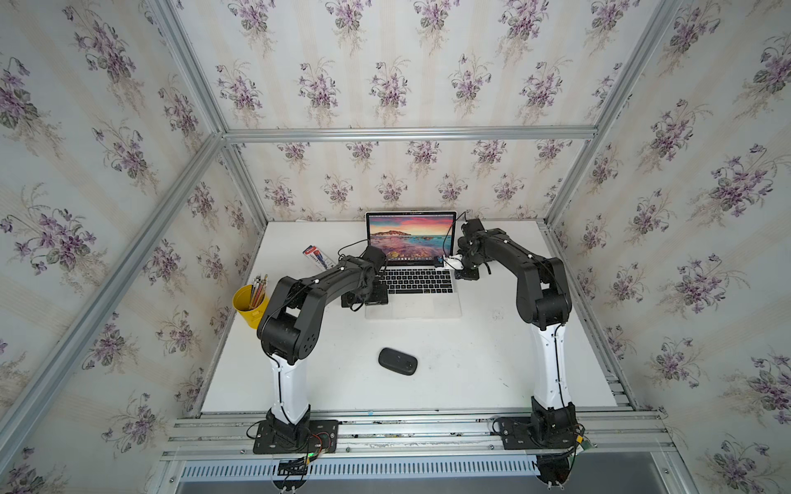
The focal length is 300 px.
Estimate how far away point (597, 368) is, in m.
0.864
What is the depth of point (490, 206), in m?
1.239
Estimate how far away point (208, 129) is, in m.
0.910
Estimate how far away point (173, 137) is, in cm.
77.5
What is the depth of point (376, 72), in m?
0.857
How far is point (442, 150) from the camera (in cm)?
105.4
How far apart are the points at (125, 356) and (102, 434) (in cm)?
14.4
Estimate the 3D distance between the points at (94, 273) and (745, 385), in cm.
130.9
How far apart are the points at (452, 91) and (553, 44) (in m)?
0.281
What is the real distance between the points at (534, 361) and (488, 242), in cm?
29.8
